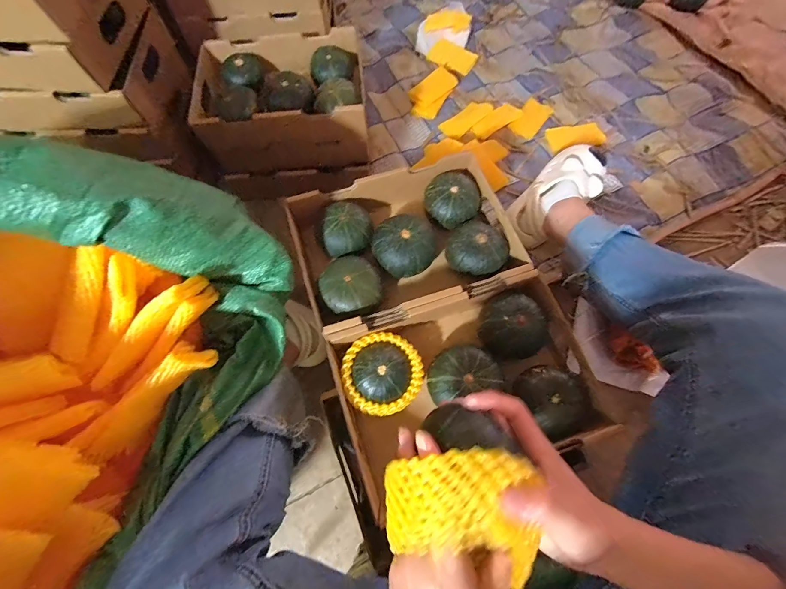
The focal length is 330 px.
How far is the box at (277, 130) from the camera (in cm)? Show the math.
Endpoints: (189, 109), (365, 109)
True span ≈ 35.7 cm
Span in the image = 365 - 189 = 176 px
Distance = focal length · true span / span in the image = 330 · 35.7 / 176 = 66.9 cm
